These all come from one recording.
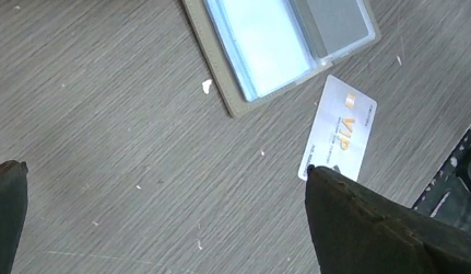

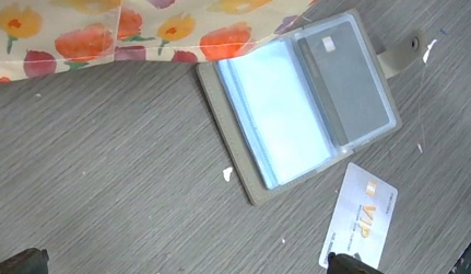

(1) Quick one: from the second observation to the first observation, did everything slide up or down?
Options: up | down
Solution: up
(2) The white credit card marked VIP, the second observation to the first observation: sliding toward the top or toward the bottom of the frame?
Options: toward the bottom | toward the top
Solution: toward the top
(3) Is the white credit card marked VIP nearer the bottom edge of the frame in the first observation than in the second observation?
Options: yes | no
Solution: no
